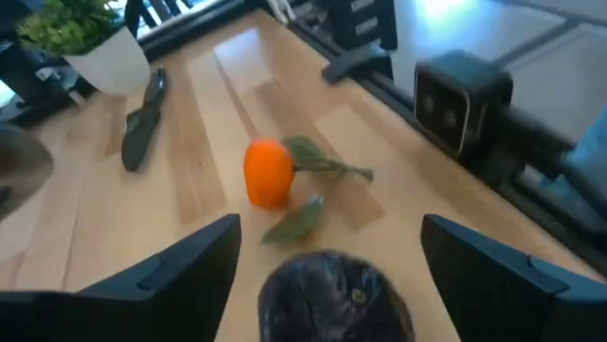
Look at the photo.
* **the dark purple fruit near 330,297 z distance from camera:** 11.3 cm
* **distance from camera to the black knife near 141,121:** 33.7 cm
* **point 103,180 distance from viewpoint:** 31.0 cm
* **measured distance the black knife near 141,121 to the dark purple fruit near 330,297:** 30.4 cm
